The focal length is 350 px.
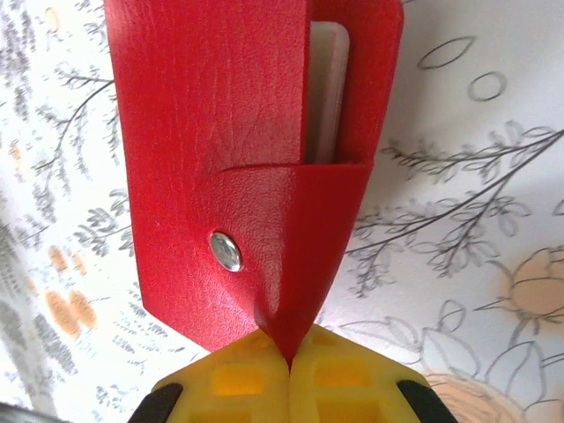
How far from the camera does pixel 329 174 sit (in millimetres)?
63

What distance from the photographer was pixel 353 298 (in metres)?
0.108

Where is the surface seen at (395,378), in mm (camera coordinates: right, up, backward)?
(20, -31, -63)

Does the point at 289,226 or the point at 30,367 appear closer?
the point at 289,226

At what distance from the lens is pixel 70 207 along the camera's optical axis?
0.186 m

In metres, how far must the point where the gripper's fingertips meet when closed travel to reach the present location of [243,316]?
0.014

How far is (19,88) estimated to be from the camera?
171mm

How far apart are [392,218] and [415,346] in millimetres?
41

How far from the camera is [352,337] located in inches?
4.50

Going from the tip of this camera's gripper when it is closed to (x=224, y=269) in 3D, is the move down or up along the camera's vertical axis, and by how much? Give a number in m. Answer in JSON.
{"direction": "up", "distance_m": 0.022}

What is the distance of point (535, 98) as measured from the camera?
0.223ft

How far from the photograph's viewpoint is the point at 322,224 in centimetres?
6.7

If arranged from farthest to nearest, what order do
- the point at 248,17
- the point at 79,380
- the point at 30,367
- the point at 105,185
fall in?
the point at 30,367
the point at 79,380
the point at 105,185
the point at 248,17

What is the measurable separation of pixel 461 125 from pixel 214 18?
57mm

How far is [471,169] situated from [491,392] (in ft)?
0.210

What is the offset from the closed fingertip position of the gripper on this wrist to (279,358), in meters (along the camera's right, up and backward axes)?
(-0.002, 0.005, 0.021)

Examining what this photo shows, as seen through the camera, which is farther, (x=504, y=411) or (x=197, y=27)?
(x=504, y=411)

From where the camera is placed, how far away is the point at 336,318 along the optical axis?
0.115 metres

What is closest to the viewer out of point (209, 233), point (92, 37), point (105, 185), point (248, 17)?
point (248, 17)

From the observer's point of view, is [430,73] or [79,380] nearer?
[430,73]

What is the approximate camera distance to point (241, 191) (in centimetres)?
7.2

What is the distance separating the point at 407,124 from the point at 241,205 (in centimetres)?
4.4

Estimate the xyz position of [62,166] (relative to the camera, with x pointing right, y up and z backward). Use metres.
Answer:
(-0.115, 0.023, -0.176)

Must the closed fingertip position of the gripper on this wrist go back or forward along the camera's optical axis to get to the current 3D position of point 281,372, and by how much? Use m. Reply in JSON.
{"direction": "back", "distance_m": 0.027}

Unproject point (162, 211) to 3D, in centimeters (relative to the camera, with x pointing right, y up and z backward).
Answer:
(-3.5, 0.0, -9.9)
